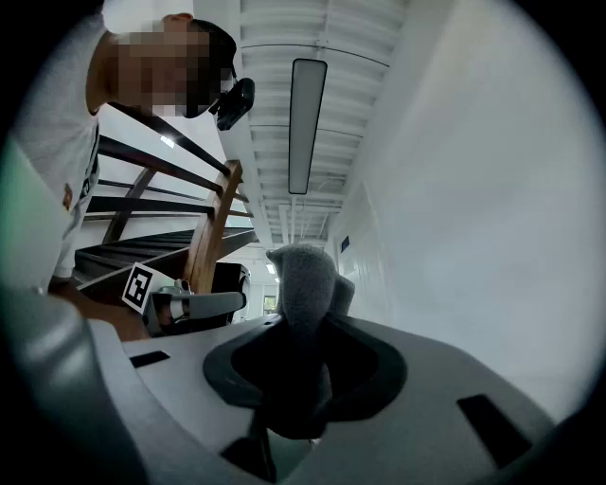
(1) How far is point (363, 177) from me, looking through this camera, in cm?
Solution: Around 126 cm.
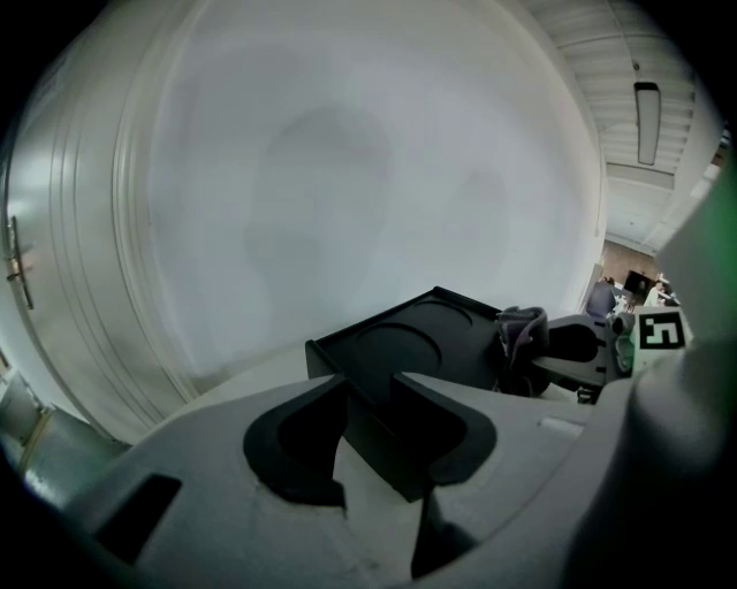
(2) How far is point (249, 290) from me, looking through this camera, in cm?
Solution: Around 25 cm.
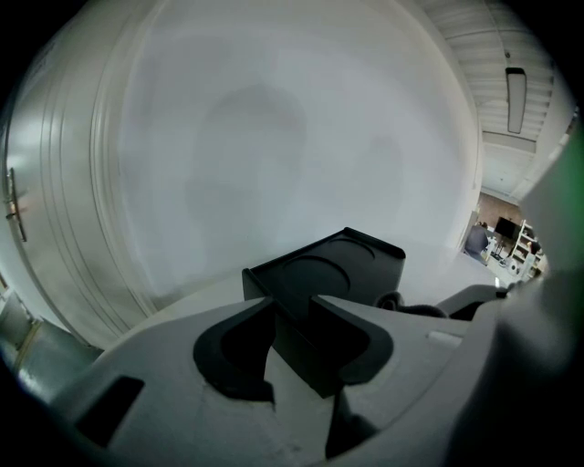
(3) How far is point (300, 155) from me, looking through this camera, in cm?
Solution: Around 26 cm.
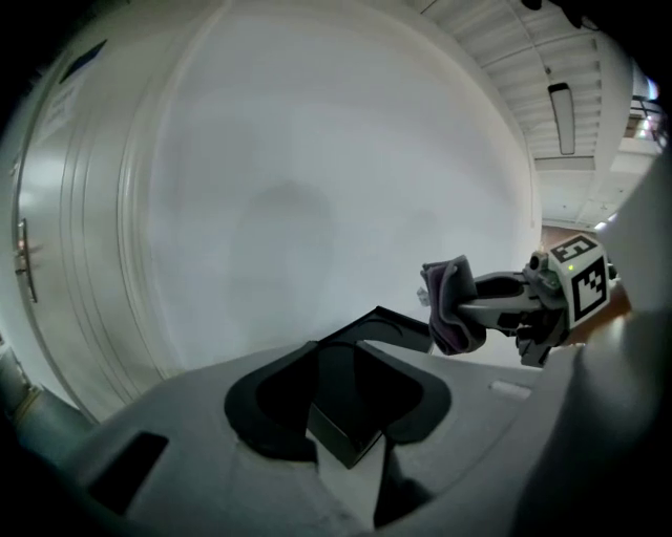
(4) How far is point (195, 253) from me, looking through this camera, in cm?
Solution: Around 24 cm.
